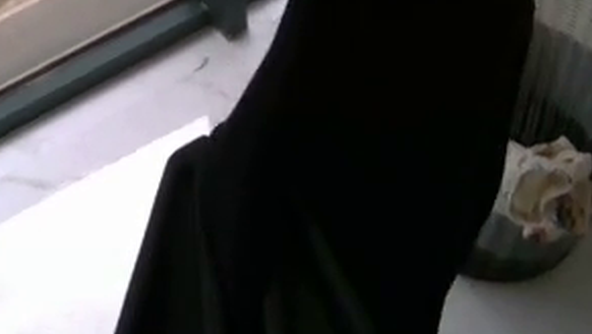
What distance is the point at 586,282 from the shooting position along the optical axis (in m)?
1.291

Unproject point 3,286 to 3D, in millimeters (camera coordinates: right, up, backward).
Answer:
(-566, -231, -1203)

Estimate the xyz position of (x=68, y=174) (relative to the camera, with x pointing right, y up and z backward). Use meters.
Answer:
(-0.488, -0.014, -1.362)

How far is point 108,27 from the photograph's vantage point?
154.8 cm

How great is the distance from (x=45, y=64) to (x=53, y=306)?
0.593 meters

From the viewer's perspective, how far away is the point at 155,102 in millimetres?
1486

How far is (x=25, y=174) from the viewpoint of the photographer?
53.40 inches

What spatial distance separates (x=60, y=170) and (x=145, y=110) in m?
0.238

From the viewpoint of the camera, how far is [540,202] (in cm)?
85.8

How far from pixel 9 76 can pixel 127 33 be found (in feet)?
0.968

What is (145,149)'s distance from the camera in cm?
140.9

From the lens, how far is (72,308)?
46.76 inches

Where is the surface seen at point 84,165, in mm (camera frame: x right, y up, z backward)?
(-456, 3, -1375)

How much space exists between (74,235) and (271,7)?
77.0 centimetres

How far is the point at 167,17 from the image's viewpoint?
1.580m

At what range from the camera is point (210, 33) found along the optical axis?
1621mm
